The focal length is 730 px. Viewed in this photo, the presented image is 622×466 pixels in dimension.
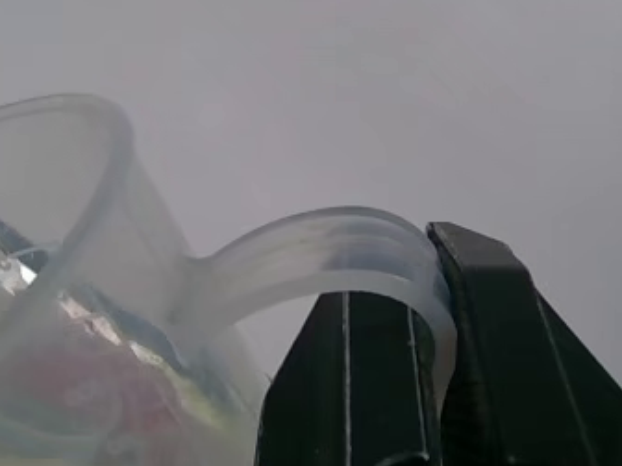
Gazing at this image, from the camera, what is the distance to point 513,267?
83 mm

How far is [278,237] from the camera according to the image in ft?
0.29

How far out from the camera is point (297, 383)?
2.78 inches

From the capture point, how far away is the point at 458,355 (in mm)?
76

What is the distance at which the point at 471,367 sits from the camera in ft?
0.23

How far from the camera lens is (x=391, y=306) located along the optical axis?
0.250 ft

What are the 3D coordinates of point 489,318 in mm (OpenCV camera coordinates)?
(18, 9, 75)

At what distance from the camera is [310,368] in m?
0.07

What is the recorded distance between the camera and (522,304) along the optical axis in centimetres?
7.7

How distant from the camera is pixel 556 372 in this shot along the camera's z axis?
0.07 meters
